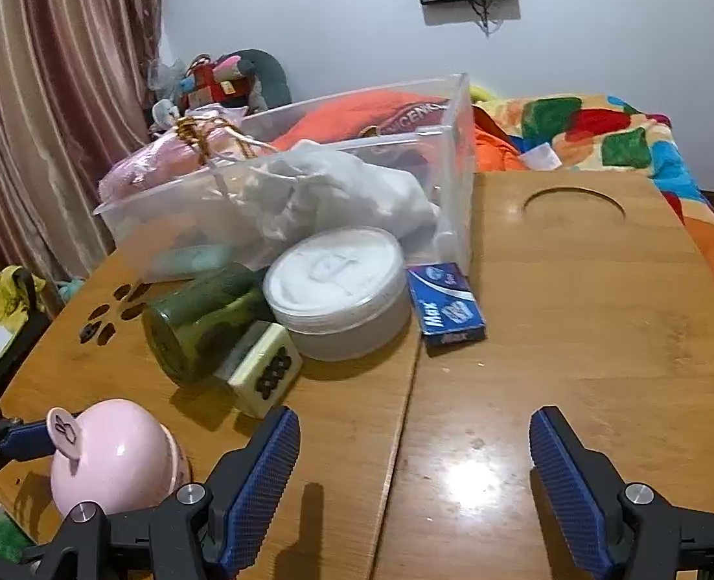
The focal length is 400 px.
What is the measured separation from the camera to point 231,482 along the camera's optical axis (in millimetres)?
80

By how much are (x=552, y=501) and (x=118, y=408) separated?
0.15m

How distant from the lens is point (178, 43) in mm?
1876

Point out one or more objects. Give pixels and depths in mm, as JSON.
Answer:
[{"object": "white round tub", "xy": [338, 291], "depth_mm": 164}, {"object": "cream cube", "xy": [264, 366], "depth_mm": 155}, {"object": "green jar", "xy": [199, 324], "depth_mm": 159}, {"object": "blue box", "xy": [445, 311], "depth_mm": 172}, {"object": "colourful quilt", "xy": [607, 136], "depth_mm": 613}]

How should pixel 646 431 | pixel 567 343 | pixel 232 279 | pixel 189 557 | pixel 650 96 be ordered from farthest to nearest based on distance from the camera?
pixel 650 96, pixel 232 279, pixel 567 343, pixel 646 431, pixel 189 557

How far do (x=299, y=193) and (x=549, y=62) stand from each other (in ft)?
5.62

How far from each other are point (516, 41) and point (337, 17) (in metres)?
0.82

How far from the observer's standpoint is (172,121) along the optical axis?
5.995 ft

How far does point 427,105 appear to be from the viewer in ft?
0.96

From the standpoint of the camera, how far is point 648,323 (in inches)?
5.65

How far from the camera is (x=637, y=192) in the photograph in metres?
0.23

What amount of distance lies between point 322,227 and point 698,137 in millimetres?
1981

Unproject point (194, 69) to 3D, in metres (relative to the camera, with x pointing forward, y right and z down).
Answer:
(1.656, -0.836, -1.088)

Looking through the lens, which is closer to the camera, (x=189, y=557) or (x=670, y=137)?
(x=189, y=557)

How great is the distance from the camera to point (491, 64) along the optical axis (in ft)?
4.87

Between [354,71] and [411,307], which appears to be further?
[354,71]

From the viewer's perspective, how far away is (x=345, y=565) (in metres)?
0.10

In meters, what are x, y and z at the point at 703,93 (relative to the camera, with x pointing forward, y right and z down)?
(1.102, 1.472, -0.920)
